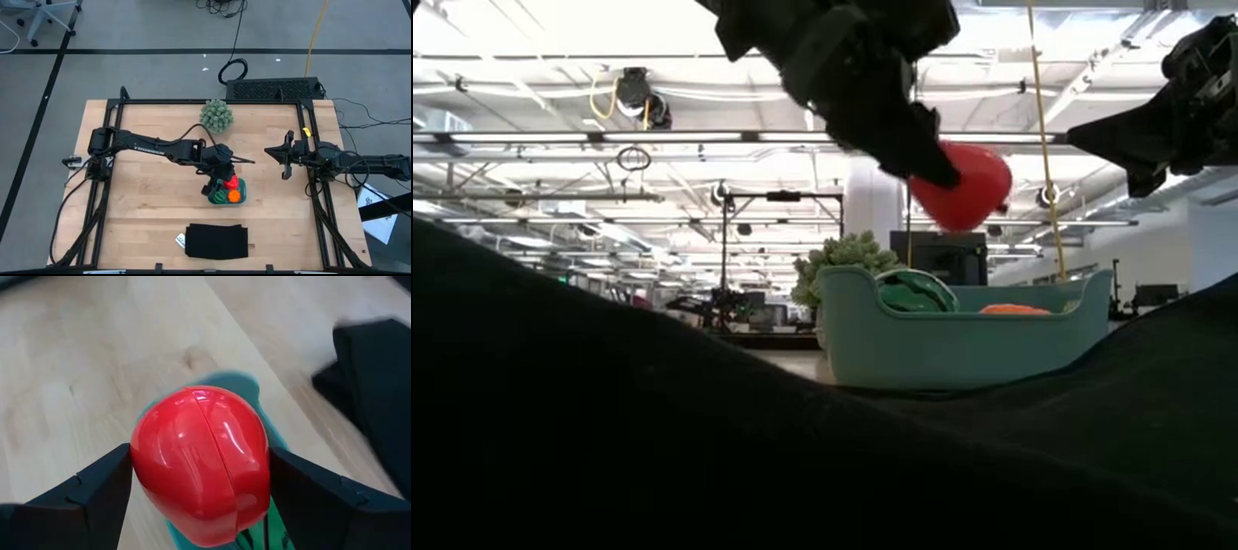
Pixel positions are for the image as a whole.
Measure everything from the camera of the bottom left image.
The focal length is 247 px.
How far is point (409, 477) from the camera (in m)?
0.20
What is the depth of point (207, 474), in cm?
8.3
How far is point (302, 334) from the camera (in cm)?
27.3
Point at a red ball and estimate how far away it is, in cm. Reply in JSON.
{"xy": [201, 463], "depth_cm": 8.4}
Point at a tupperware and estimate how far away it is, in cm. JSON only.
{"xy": [240, 383], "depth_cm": 25.2}
